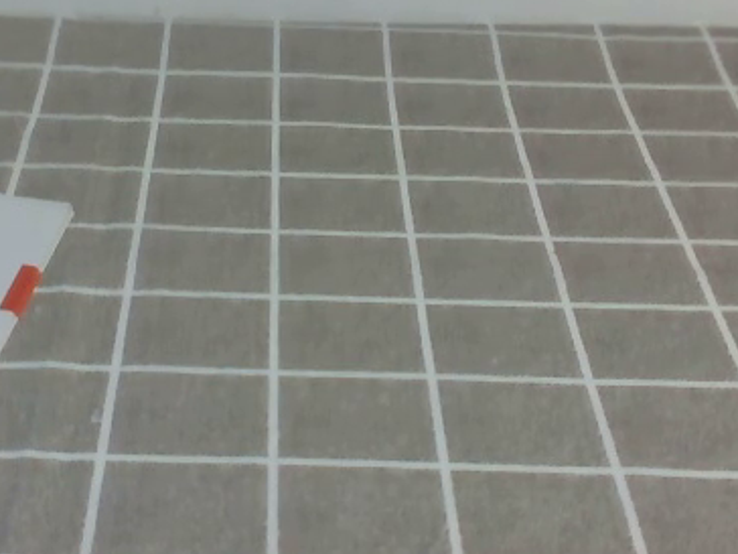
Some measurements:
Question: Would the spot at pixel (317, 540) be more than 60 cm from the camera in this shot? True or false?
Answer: false

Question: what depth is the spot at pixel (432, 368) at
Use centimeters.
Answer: 37 cm

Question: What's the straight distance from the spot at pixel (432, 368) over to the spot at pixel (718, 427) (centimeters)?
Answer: 8 cm

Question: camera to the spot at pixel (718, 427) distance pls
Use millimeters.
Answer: 363 mm

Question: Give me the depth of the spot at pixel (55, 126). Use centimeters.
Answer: 47 cm

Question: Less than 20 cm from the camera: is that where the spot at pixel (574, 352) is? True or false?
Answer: false

